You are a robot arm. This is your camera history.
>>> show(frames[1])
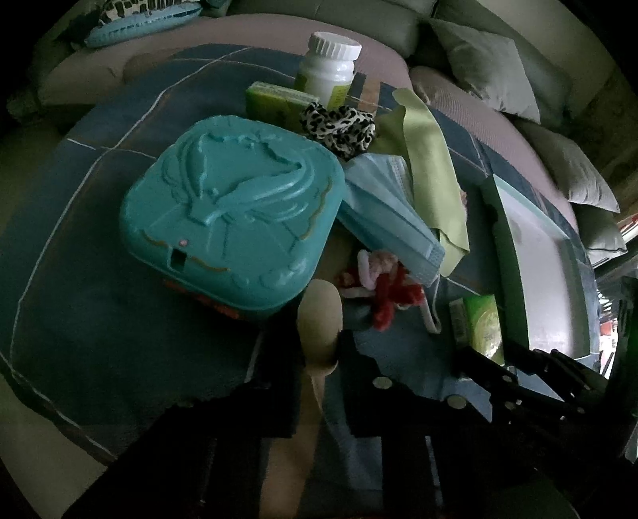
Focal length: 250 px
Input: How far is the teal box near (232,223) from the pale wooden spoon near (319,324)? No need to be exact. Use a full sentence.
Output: The estimated distance from the pale wooden spoon near (319,324) to the teal box near (232,223) is 6 centimetres.
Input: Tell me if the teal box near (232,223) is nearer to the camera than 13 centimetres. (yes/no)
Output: Yes.
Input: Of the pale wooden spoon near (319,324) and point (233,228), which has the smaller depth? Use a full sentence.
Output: Comparing how far the pale wooden spoon near (319,324) and point (233,228) are from the camera, the nearer is point (233,228).
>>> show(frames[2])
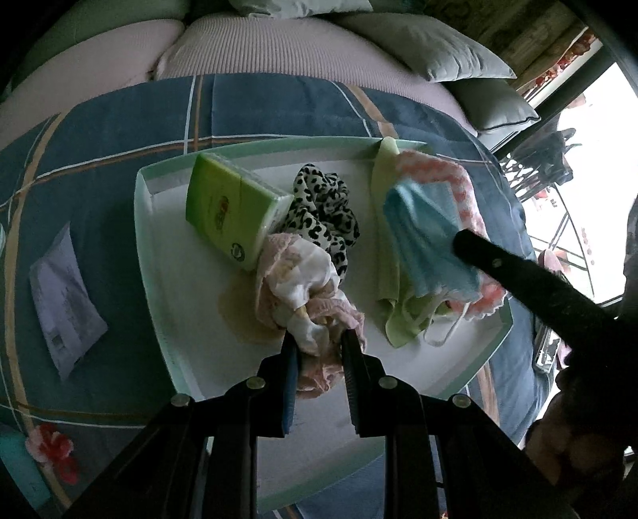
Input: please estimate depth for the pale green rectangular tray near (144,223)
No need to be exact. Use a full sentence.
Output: The photo places the pale green rectangular tray near (144,223) at a depth of 13 centimetres.
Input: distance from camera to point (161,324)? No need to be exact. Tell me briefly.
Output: Along the camera's viewing axis, point (161,324) is 11 centimetres out.
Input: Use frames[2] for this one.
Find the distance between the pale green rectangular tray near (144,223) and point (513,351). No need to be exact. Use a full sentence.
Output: Going straight from the pale green rectangular tray near (144,223) to point (513,351) covers 40 centimetres.
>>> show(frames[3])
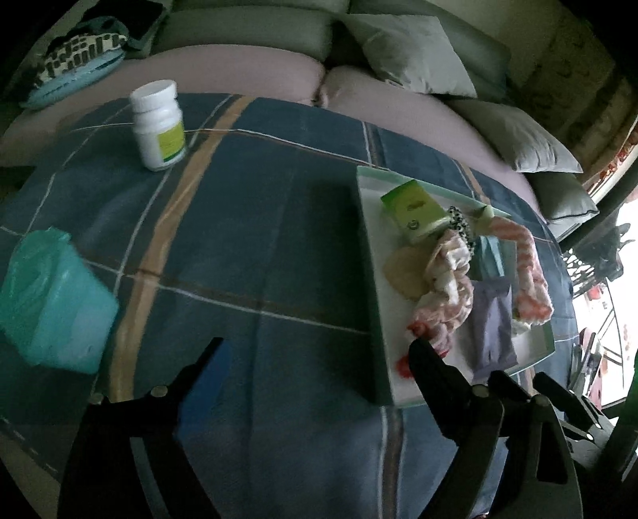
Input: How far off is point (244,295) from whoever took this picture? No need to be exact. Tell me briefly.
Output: Looking through the camera, point (244,295) is about 19 centimetres away.
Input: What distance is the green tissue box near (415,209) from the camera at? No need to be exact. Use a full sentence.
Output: In this image, the depth of the green tissue box near (415,209) is roughly 22 centimetres.
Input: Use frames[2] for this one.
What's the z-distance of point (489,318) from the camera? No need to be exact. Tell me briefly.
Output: The range from the camera to point (489,318) is 22 centimetres.
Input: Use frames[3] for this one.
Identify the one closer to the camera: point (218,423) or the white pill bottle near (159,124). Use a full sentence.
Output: Comparing point (218,423) and the white pill bottle near (159,124), the smaller distance from the camera belongs to point (218,423).
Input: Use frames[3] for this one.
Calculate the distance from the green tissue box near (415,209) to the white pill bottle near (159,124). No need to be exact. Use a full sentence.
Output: The distance from the green tissue box near (415,209) to the white pill bottle near (159,124) is 28 centimetres.
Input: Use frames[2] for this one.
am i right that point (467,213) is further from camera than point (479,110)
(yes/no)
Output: No.
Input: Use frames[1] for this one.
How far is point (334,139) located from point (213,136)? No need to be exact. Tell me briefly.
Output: As the crow flies, point (334,139) to point (213,136) is 11 centimetres.
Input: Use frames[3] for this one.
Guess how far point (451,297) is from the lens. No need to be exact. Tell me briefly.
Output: Point (451,297) appears at a camera distance of 18 centimetres.
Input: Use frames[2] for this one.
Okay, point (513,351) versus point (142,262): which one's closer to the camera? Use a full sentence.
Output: Of point (513,351) and point (142,262), the camera is closer to point (142,262).
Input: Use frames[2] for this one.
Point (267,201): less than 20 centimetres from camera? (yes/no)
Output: Yes.
